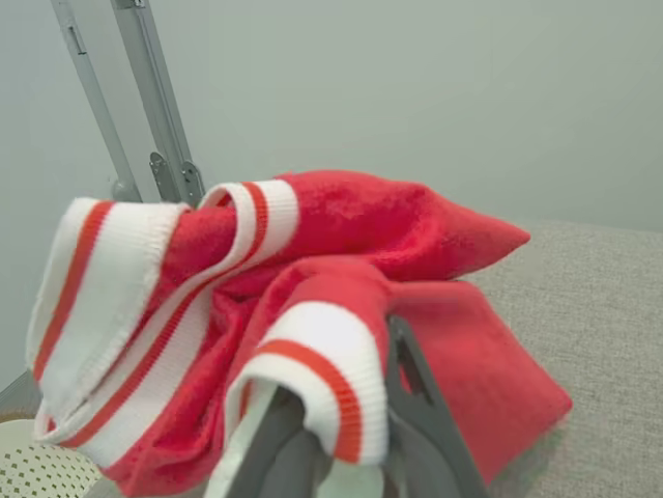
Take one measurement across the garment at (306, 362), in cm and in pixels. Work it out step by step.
Real size ≈ 14.0 cm
Endpoints: (42, 394), (514, 338)
Size in pixels = √((514 − 42)² + (394 − 338)²) = 475 px
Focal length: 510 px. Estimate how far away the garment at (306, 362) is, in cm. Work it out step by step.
Distance = focal length × real size / size in pixels = 510 × 14.0 / 475 = 15.0 cm
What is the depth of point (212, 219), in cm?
12.8
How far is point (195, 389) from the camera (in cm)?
14.0
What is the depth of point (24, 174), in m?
0.656
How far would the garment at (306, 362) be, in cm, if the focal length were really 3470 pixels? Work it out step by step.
Distance = focal length × real size / size in pixels = 3470 × 14.0 / 475 = 102.3 cm
